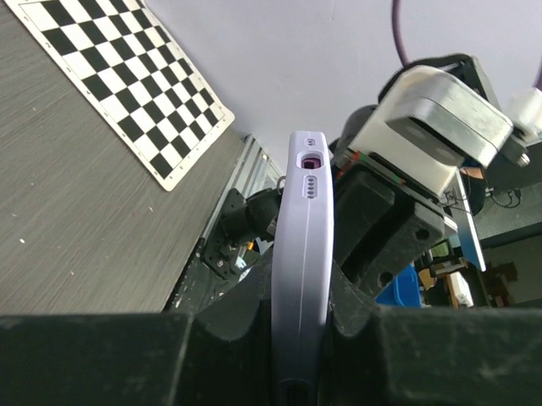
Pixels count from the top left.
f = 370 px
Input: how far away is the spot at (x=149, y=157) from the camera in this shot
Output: Roughly 0.610 m from the viewpoint.
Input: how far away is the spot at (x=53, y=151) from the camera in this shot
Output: Roughly 0.480 m from the viewpoint.
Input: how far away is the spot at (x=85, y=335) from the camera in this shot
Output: Roughly 0.034 m from the viewpoint.
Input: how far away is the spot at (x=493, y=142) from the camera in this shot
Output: Roughly 0.148 m from the viewpoint.
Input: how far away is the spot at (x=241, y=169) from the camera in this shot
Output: Roughly 0.835 m from the viewpoint.
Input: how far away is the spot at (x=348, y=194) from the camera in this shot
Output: Roughly 0.184 m from the viewpoint.
